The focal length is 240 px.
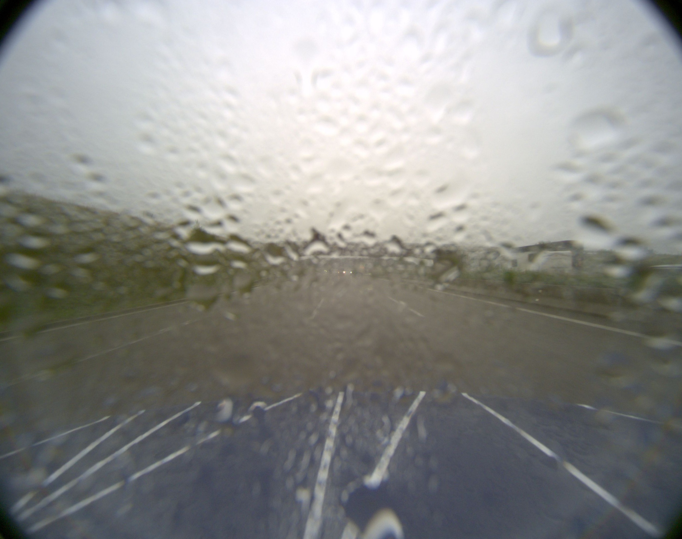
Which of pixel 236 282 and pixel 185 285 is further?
pixel 236 282

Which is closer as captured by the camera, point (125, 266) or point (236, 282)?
point (125, 266)

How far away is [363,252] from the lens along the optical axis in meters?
68.4

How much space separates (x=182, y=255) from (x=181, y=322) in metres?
22.4

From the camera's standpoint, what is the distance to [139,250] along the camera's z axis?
20136 millimetres

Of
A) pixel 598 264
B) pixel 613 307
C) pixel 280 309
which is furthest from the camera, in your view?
pixel 598 264

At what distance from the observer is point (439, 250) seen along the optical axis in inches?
2634

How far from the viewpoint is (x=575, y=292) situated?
796cm

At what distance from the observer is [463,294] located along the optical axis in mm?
14447

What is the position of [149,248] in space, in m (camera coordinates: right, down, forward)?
(-17.63, -2.20, 21.93)

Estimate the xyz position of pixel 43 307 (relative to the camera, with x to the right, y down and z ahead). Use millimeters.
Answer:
(-13264, 1553, 10643)

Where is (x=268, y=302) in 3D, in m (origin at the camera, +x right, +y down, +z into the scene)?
(-4.01, 1.64, 12.97)

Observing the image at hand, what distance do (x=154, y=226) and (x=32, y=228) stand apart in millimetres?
15643

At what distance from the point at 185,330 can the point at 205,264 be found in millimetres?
23631

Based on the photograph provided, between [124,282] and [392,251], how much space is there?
59637 millimetres

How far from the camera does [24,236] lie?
13769mm

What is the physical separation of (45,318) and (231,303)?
6872mm

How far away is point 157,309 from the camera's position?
1163 cm

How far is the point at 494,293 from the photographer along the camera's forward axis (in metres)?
11.8

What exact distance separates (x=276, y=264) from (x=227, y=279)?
3433 centimetres

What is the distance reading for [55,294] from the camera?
1168 centimetres

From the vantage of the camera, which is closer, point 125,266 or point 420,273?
point 125,266

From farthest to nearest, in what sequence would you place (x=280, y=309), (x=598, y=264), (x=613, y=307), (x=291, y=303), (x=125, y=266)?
(x=125, y=266), (x=598, y=264), (x=291, y=303), (x=280, y=309), (x=613, y=307)
